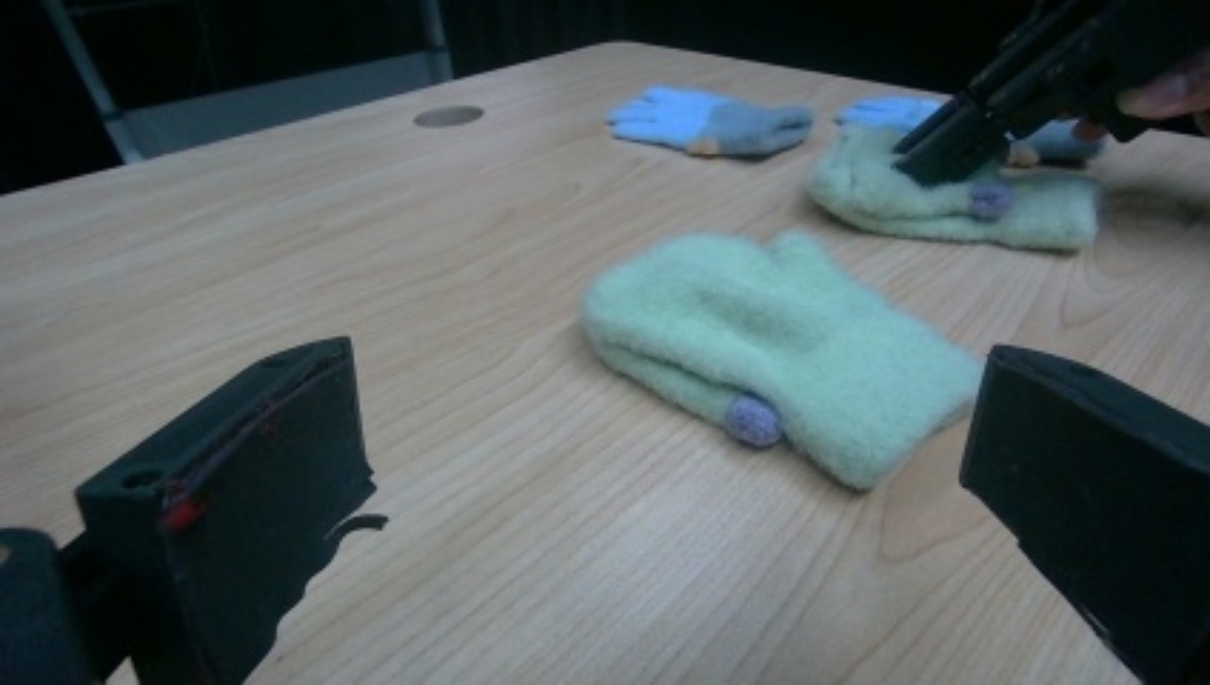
For the purple bobble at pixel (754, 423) and the blue glove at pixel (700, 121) to be equally far from the camera by moving only the purple bobble, should the purple bobble go toward the camera or away from the camera?
away from the camera
With only the camera's flash as light, would the blue glove receive more flash light than the purple bobble?
no
